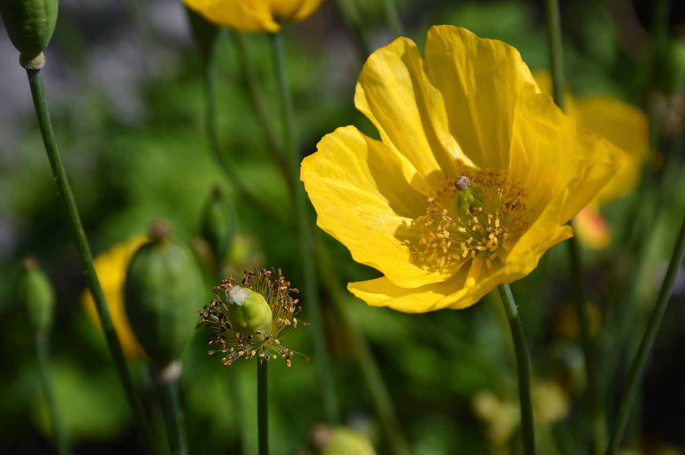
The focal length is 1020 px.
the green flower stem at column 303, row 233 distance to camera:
10 inches
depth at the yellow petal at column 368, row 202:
8 inches
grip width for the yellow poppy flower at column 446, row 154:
2 inches
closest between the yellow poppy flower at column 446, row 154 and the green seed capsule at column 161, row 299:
The green seed capsule
